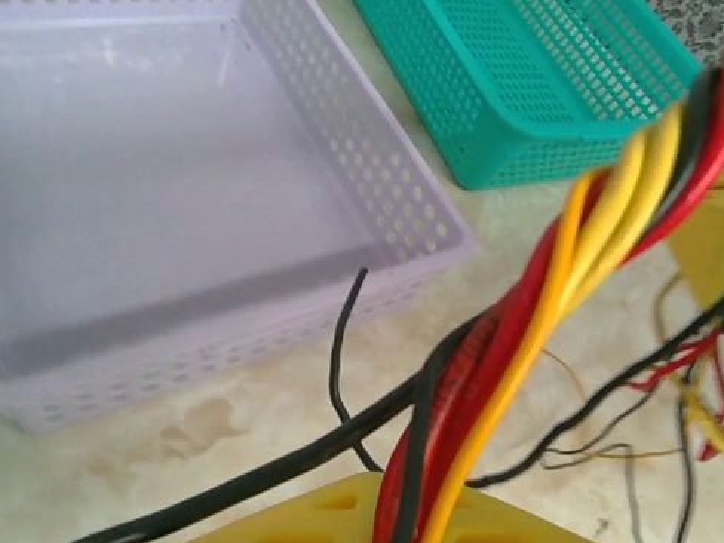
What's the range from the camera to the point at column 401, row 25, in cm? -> The depth is 49.0 cm.
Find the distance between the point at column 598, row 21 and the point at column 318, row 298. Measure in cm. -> Estimated: 47.0 cm.
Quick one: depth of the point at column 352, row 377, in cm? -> It's roughly 36.0 cm from the lens.
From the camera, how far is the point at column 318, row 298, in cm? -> Close to 28.9 cm.
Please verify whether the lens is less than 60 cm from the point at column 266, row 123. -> yes
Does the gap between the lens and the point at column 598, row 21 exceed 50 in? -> no
